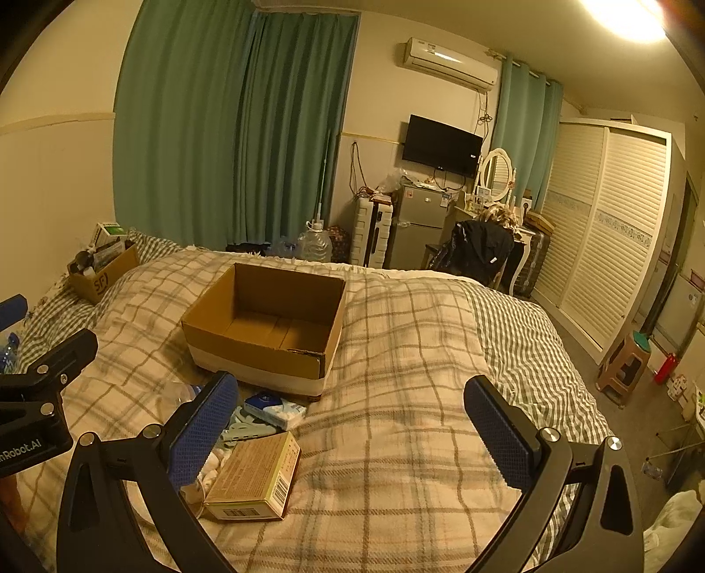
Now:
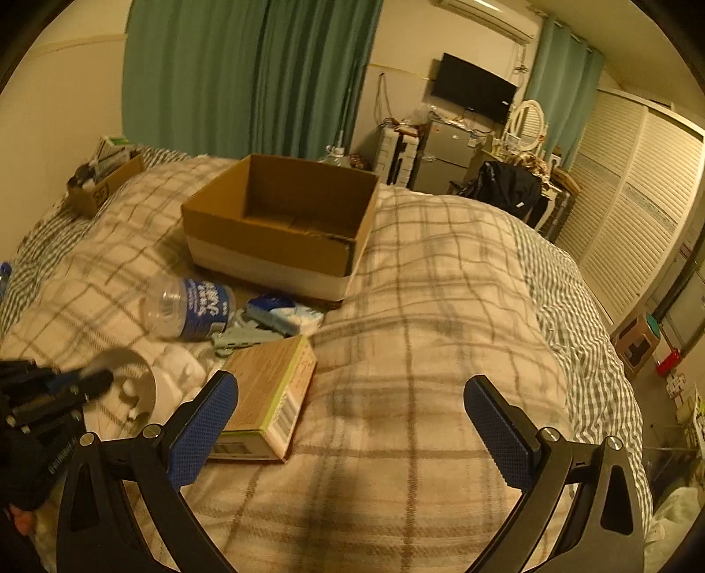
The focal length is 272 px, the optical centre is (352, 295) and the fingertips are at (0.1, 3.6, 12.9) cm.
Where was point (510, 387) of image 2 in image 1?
[449, 459]
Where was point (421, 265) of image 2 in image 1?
[387, 357]
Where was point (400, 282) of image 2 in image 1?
[368, 375]
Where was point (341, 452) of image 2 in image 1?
[319, 512]
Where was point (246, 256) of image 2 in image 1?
[240, 365]
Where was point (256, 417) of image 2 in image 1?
[261, 492]
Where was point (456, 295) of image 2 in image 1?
[415, 384]
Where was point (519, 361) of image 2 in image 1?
[460, 437]
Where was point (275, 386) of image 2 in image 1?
[272, 471]
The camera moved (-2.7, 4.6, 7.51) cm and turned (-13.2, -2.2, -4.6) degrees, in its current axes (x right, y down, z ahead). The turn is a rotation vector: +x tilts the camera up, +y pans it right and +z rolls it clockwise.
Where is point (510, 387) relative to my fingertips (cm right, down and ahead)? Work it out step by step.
Same point in image 1: (449, 459)
Lens distortion: too large to triangulate
Estimated depth ~ 17.2 cm
Right of the camera ~ 12.0 cm
Down from the camera ~ 6.9 cm
From the fingertips = (right, down, depth) - fingertips = (12.0, 6.9, 17.2) - (0.1, 3.6, 12.9) = (11.9, 3.3, 4.3) cm
If I closed now, would that point be between the fingertips? no
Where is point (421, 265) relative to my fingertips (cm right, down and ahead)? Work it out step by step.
Same point in image 1: (387, 357)
Lens distortion: too large to triangulate
Estimated depth ~ 35.8 cm
Right of the camera ~ 9.4 cm
Down from the camera ~ -4.0 cm
From the fingertips = (right, down, depth) - fingertips = (9.4, -4.0, 35.8) - (0.1, 3.6, 12.9) = (9.3, -7.6, 22.9) cm
If I closed now, would that point be between the fingertips? no
